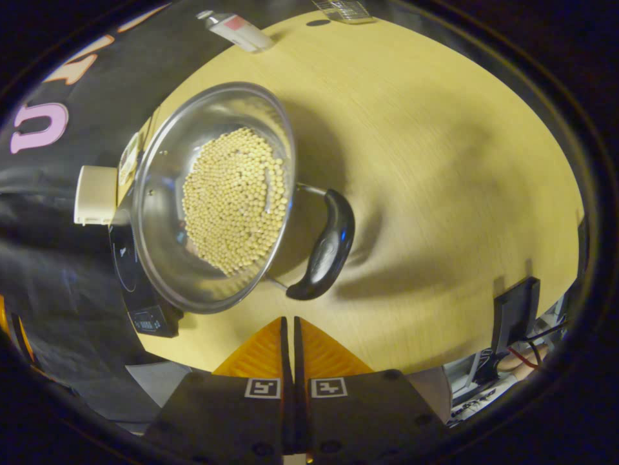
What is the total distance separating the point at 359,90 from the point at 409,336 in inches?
12.33

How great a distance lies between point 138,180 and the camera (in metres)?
0.218

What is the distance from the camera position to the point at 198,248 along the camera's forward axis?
0.860 feet

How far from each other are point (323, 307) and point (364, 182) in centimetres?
15.0

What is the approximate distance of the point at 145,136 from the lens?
412 millimetres

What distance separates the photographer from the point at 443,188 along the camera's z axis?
161 millimetres

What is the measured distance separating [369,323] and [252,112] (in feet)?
0.967

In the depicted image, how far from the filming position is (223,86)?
0.166m

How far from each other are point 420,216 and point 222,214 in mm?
228

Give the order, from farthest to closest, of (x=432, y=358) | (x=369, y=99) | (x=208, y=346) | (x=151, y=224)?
(x=208, y=346) → (x=151, y=224) → (x=369, y=99) → (x=432, y=358)

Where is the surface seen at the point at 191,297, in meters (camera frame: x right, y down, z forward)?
(-0.131, 0.083, 0.195)

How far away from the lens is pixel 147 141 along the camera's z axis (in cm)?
40.2

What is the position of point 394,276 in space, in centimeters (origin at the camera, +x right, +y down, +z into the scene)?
(8.0, 4.6, 17.8)

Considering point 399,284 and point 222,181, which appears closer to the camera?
point 399,284

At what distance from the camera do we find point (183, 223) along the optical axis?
276 mm

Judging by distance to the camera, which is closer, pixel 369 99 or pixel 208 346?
pixel 369 99

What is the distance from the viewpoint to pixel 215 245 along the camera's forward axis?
251 millimetres

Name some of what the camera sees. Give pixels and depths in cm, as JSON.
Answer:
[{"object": "cooktop", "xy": [130, 285], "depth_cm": 31.6}, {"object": "wooden table", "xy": [427, 149], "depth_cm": 16.5}, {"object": "steel pot", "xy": [166, 213], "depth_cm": 26.0}]
